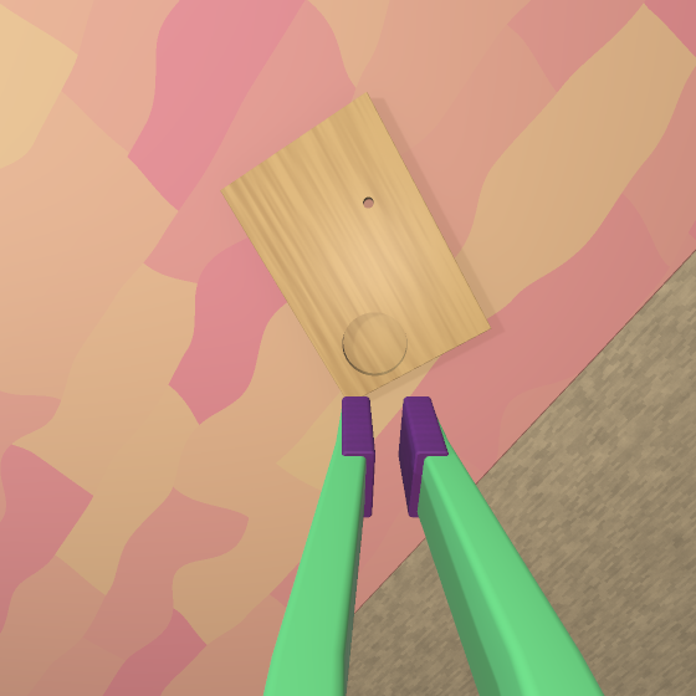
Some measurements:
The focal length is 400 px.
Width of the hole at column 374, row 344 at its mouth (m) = 0.05
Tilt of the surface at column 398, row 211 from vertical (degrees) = 90
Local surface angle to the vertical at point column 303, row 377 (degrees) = 90
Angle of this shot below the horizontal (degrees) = 77
